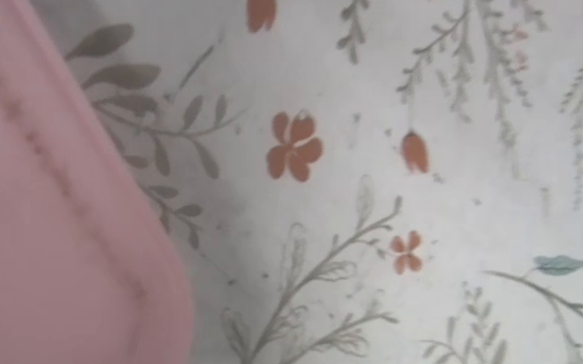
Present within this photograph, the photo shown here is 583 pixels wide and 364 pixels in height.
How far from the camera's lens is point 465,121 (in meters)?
0.158

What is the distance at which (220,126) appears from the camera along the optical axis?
117 millimetres

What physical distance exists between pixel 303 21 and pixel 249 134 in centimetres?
3.0

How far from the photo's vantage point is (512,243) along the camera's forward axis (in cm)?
16.6

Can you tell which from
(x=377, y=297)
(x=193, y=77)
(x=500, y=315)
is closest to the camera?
(x=193, y=77)

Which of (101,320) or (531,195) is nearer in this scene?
(101,320)

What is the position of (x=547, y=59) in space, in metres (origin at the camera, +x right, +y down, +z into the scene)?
(0.078, -0.034, 0.177)

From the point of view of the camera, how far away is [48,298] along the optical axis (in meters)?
0.068

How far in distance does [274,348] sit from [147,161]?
5.4cm

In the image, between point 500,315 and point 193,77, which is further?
point 500,315

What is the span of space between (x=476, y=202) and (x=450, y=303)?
30 mm

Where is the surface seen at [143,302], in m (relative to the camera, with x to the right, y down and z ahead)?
(-0.024, 0.019, 0.076)

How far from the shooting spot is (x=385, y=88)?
14.3cm

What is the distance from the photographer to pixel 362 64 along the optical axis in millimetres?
139

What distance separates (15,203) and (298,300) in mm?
77

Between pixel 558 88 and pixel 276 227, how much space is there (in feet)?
0.361

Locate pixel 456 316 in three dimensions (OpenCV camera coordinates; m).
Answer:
(0.049, 0.039, 0.153)

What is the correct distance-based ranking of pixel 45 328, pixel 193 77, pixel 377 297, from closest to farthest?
pixel 45 328 < pixel 193 77 < pixel 377 297

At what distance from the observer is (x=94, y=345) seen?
7.1cm

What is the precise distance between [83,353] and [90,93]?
0.177 feet

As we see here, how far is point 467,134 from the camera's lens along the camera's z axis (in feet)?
0.518

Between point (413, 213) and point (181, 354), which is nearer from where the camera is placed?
point (181, 354)

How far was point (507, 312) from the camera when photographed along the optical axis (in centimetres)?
16.4
